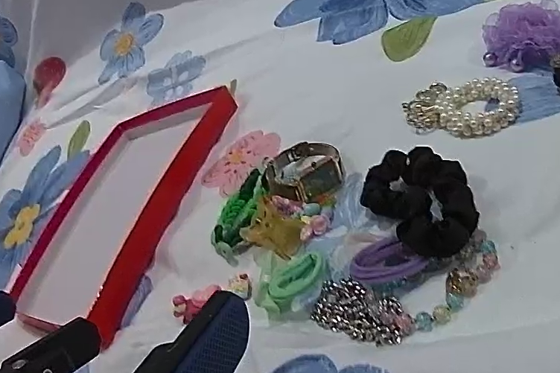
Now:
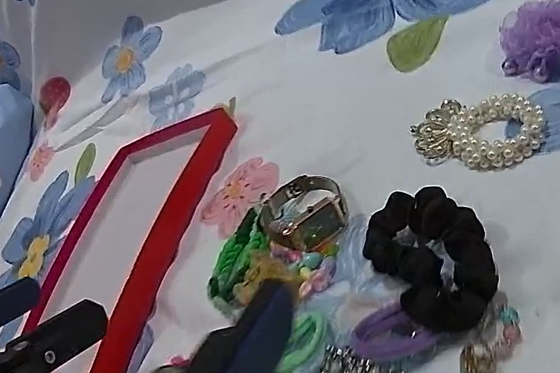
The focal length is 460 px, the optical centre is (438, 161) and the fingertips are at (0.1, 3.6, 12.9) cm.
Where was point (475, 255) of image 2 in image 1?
[460, 195]
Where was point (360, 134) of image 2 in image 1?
[356, 109]
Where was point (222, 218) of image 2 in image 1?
[223, 181]
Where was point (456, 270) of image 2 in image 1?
[444, 209]
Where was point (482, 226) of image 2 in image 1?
[465, 175]
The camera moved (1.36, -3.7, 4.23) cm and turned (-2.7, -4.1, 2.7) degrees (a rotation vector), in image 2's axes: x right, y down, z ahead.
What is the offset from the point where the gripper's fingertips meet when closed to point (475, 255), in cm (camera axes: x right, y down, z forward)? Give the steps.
Match in image 1: (460, 195)
Lens distortion: small
With the camera's turn undone = (460, 195) rotated by (2.7, 4.1, -2.7) degrees = (494, 172)
Shift in y = 172 − 255 = -83 px
Pixels from centre = 172 − 161 = 11 px
Depth = (focal length × move down − pixels from centre × move ahead) / shift = (460 × (-3.7) − 11 × 4.23) / (-83) = (-1702 − 46.53) / (-83) = -1748.53 / (-83) = 21.1 cm
Right of the camera = (x − centre x) × depth / focal length = (475 − 438) × 21.1 / 460 = 1.7 cm
Down from the camera = (y − centre y) × depth / focal length = (255 − 161) × 21.1 / 460 = 4.3 cm
From the fingertips = (right, down, depth) − fingertips = (1.7, 4.3, 21.1) − (0.1, 3.6, 12.9) = (1.6, 0.7, 8.2) cm
Between the fingers? no
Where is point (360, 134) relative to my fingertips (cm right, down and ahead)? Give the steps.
Match in image 1: (356, 109)
Lens distortion: small
With the camera's turn undone = (356, 109) rotated by (2.7, 4.1, -2.7) degrees = (386, 91)
Shift in y = 91 − 134 = -43 px
Pixels from centre = 91 − 161 = -70 px
Depth = (focal length × move down − pixels from centre × move ahead) / shift = (460 × (-3.7) − (-70) × 4.23) / (-43) = (-1702 − (-296.1)) / (-43) = -1405.9 / (-43) = 32.7 cm
Right of the camera = (x − centre x) × depth / focal length = (360 − 438) × 32.7 / 460 = -5.5 cm
Down from the camera = (y − centre y) × depth / focal length = (134 − 161) × 32.7 / 460 = -1.9 cm
From the fingertips = (right, down, depth) − fingertips = (-5.5, -1.9, 32.7) − (0.1, 3.6, 12.9) = (-5.6, -5.5, 19.8) cm
Between the fingers? no
